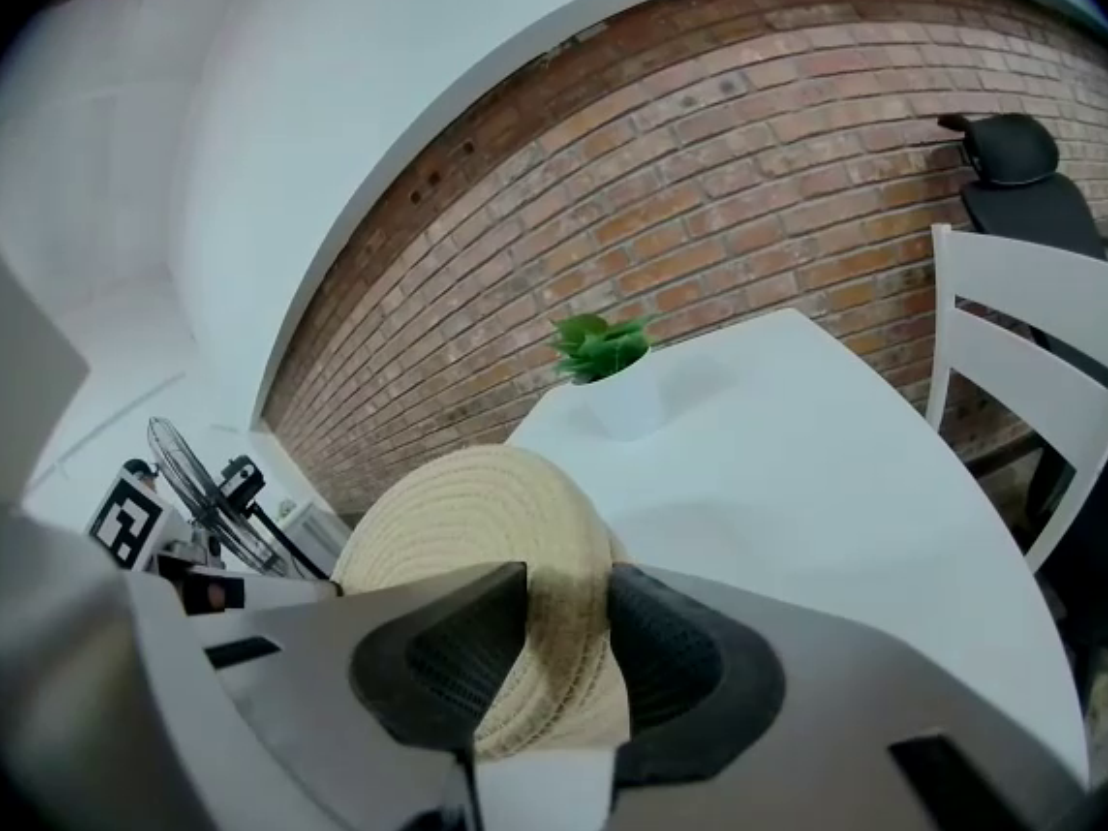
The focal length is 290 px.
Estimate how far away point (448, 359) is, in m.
0.84
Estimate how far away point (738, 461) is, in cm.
25.4
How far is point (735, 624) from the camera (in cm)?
6.0
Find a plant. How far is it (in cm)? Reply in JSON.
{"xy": [593, 347], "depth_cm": 32.6}
